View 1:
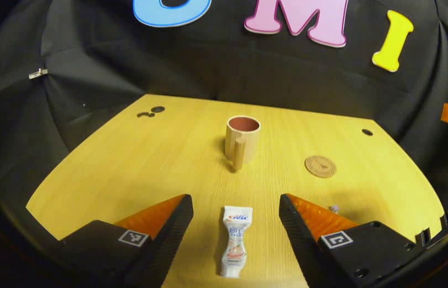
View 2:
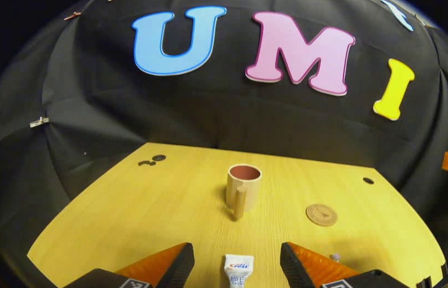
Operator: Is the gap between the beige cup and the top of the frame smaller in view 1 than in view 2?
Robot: yes
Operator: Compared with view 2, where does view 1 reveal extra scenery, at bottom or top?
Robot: bottom
